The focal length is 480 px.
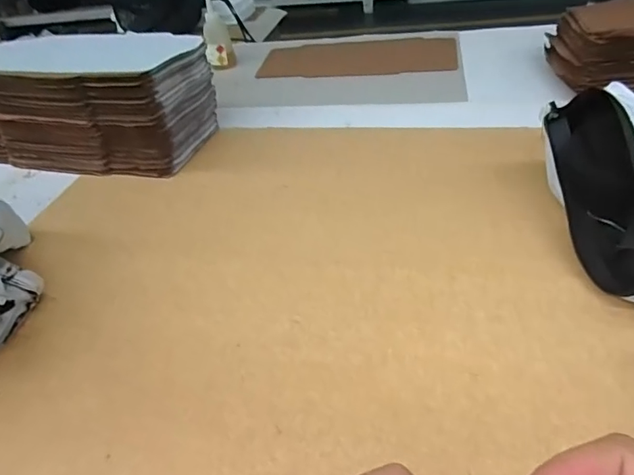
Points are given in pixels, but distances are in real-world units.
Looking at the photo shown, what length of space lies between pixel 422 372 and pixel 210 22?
908 mm

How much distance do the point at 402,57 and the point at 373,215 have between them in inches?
22.05

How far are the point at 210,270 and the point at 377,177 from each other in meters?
0.275

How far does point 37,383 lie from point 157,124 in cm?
38.0

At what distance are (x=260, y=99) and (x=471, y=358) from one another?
77.5 cm

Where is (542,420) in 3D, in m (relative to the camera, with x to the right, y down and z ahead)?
(0.179, 0.145, 0.386)

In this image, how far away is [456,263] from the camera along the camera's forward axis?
52.8 cm

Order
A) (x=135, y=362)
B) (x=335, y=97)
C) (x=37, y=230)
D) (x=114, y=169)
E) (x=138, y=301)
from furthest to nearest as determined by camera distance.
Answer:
(x=335, y=97)
(x=114, y=169)
(x=37, y=230)
(x=138, y=301)
(x=135, y=362)

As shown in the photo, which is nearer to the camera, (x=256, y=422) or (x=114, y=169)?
(x=256, y=422)

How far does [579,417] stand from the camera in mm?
385

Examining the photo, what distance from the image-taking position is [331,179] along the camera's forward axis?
2.270ft

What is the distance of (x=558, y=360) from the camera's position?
424 millimetres

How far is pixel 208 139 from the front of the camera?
32.38 inches

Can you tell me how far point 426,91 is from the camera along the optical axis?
0.949 meters

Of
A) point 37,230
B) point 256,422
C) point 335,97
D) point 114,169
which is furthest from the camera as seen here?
point 335,97

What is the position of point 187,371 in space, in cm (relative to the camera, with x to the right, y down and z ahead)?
(-12.5, 12.9, 46.1)

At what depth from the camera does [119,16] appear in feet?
4.486

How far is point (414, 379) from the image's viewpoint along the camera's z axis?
16.70 inches

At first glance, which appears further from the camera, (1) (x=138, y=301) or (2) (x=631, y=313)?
(1) (x=138, y=301)

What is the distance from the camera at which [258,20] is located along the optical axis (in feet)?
4.840

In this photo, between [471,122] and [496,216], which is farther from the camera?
[471,122]

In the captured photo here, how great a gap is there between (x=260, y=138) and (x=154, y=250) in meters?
0.294

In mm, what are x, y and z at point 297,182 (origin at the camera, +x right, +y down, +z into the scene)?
(-29, -81, 695)
